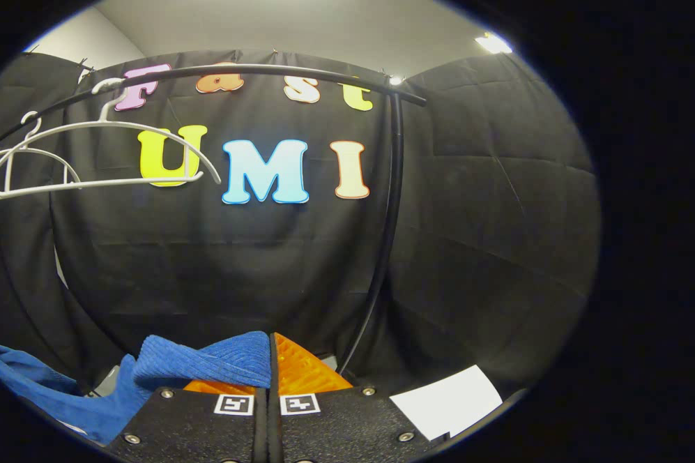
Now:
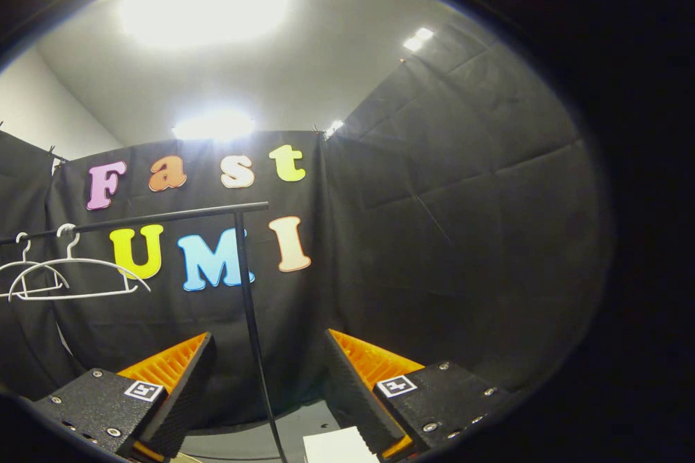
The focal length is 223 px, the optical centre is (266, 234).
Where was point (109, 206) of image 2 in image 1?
[143, 106]
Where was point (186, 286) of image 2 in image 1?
[226, 197]
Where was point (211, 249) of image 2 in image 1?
[263, 158]
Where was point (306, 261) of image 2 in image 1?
[365, 191]
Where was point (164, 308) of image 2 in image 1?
[192, 224]
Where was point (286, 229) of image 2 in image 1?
[349, 154]
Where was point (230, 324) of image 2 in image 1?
[271, 250]
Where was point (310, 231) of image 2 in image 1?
[371, 162]
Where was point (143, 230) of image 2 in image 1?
[182, 130]
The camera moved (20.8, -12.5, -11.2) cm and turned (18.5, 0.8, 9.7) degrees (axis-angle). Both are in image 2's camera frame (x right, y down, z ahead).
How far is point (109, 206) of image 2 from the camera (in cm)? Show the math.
Match in image 1: (143, 106)
Lens distortion: too large to triangulate
Depth ~ 106.7 cm
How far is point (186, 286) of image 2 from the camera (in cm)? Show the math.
Match in image 1: (226, 197)
Lens distortion: too large to triangulate
Depth ~ 99.8 cm
